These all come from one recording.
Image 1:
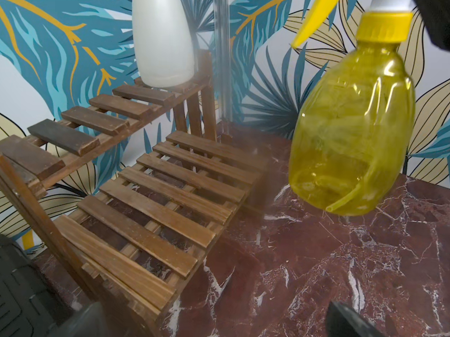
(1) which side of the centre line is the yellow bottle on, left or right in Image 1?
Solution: Right
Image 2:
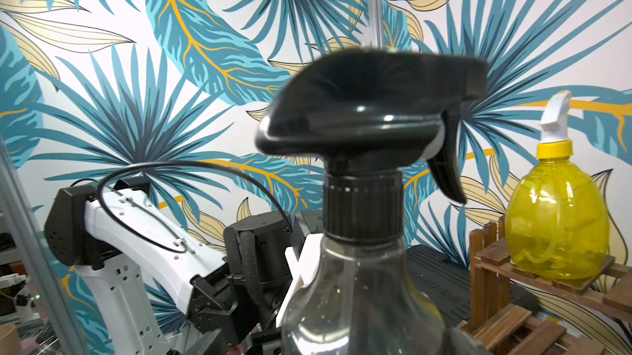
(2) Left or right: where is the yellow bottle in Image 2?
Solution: Right
